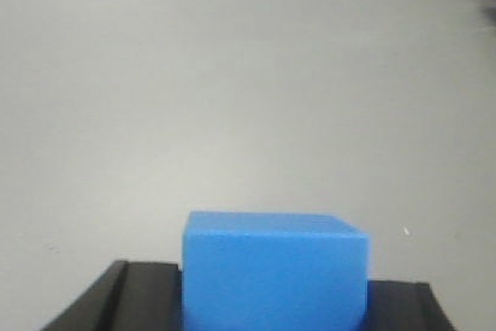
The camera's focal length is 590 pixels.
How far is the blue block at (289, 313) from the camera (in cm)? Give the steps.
Real size ≈ 3.1 cm
Opposite edges: (184, 312), (363, 315)
Apparent size = √((363 - 184)² + (315 - 312)²) = 179 px
Distance from the camera = focal length · real size / apparent size = 590 · 3.1 / 179 = 10.2 cm
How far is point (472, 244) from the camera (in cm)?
129.6
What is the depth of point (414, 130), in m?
1.47
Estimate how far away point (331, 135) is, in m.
1.44
